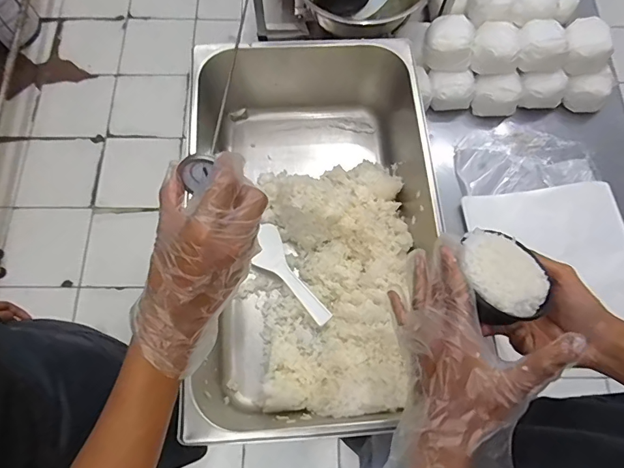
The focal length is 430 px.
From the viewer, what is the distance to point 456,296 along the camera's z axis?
0.37 metres

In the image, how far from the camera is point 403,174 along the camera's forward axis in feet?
2.11

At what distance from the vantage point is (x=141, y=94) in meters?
1.81

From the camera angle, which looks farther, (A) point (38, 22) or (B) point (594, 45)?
(A) point (38, 22)

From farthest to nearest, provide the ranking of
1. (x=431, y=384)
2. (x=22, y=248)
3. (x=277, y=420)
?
1. (x=22, y=248)
2. (x=277, y=420)
3. (x=431, y=384)

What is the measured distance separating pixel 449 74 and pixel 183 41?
5.249 feet

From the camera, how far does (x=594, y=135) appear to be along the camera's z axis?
0.74m

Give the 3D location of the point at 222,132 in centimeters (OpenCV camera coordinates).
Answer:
(-15.1, -17.2, 72.1)

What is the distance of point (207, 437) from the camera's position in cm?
45.5

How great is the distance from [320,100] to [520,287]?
0.48 metres

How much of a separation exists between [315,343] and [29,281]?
1.36 meters

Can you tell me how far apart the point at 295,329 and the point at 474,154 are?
1.396 ft

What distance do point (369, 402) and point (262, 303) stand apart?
0.21m

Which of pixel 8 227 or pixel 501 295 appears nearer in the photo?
pixel 501 295

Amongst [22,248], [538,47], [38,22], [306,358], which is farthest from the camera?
[38,22]

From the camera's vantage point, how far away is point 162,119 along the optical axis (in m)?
1.77

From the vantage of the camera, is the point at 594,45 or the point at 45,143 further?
the point at 45,143

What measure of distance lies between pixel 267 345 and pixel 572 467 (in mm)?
385

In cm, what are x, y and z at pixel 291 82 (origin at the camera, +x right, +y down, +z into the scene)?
(-3.5, -25.3, 71.0)

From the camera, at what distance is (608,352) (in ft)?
1.32

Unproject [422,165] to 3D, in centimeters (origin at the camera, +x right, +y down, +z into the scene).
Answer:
(15.0, -9.2, 57.7)

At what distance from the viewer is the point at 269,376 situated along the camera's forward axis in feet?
1.90

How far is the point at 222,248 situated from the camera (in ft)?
1.09
